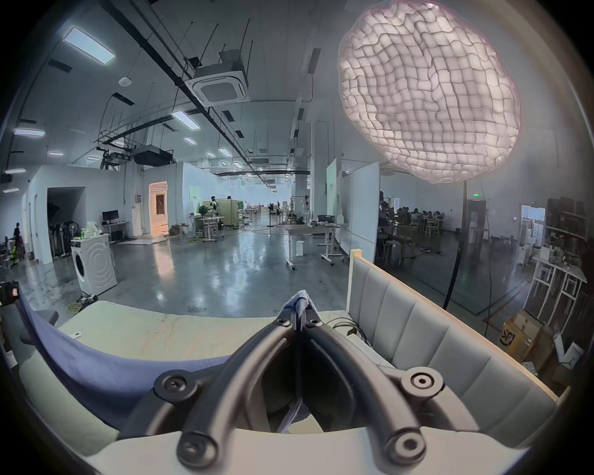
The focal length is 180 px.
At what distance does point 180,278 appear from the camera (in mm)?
2490

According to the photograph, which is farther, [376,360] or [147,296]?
[147,296]

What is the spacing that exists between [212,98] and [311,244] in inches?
164.54

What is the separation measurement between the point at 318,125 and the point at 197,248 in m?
5.583

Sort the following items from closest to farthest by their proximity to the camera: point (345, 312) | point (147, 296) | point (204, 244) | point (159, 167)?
point (345, 312) → point (147, 296) → point (204, 244) → point (159, 167)

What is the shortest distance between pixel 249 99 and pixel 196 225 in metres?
4.792

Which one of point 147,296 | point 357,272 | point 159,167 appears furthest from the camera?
point 159,167

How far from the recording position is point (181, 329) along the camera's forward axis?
0.736 meters

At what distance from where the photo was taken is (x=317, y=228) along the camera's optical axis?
10.660 feet

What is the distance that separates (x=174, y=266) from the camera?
116.97 inches

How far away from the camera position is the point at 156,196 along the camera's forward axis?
225.24 inches

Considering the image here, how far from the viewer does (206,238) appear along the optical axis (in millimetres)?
5279

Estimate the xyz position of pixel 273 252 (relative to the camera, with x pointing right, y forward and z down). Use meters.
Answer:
(-0.543, 4.052, 0.341)

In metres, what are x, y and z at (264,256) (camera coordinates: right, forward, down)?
(-0.690, 3.736, 0.410)

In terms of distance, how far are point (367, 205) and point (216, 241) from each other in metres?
4.440

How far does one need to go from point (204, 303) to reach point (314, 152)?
544.8cm

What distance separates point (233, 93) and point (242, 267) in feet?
10.803

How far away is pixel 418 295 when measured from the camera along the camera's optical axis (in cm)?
46.7

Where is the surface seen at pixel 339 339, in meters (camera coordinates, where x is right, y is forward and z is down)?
(0.020, 0.073, 0.048)

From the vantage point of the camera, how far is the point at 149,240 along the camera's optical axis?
15.920 ft

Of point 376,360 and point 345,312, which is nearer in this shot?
point 376,360

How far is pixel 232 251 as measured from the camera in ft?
13.344

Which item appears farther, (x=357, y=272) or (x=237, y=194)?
(x=237, y=194)
